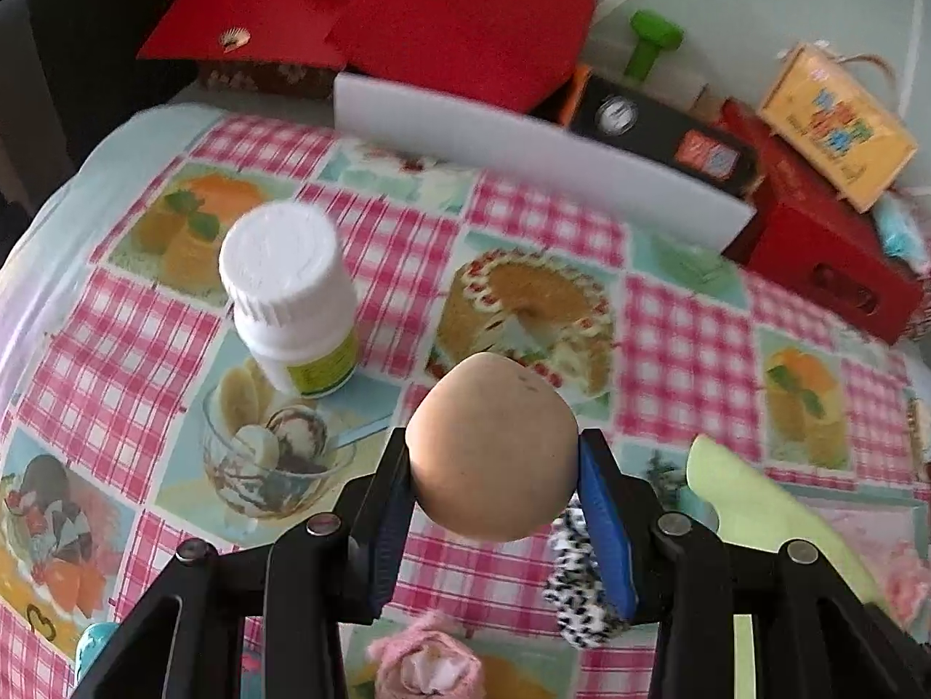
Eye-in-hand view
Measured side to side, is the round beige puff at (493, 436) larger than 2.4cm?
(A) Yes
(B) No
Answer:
A
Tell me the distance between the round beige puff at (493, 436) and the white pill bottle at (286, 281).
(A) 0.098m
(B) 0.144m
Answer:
A
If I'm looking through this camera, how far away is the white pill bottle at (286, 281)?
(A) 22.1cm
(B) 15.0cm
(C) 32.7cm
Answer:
B
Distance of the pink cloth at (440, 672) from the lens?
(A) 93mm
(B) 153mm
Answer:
B
